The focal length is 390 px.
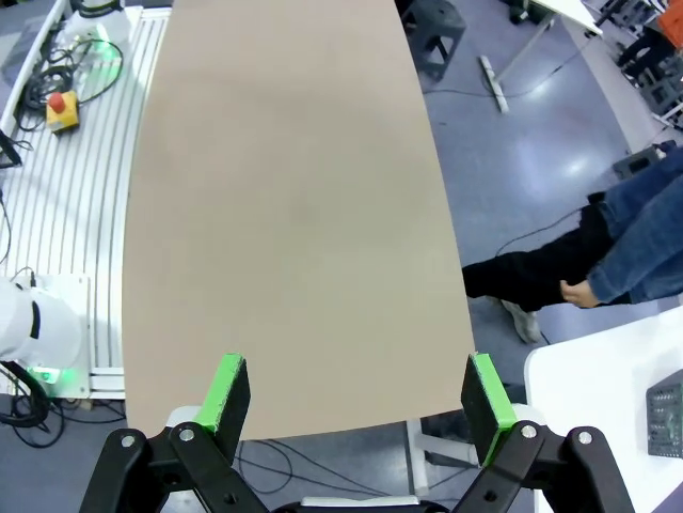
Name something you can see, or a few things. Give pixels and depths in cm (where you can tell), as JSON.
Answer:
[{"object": "basket", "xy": [667, 415]}, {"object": "beige table", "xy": [289, 214], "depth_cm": 65.9}]

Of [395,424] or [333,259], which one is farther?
[395,424]

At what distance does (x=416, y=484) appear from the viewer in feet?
4.66

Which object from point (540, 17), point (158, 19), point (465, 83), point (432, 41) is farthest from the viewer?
point (540, 17)

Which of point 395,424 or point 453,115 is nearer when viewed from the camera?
point 395,424

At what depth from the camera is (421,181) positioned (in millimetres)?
756

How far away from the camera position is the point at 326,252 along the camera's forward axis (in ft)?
2.16

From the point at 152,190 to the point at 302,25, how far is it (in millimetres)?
543

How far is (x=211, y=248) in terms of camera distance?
606mm

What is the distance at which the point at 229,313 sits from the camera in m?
0.58

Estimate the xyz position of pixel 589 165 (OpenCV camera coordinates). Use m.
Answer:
(1.779, -0.730, 2.349)

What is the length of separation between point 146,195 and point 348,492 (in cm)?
133.5

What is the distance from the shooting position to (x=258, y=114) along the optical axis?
70.1cm

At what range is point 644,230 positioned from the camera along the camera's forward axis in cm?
66.4

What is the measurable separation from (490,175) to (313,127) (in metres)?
1.57

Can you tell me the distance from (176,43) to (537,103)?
2.52 m

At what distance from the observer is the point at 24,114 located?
0.69 m

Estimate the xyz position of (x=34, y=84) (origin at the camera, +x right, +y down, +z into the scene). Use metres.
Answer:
(-0.808, -0.473, 0.694)
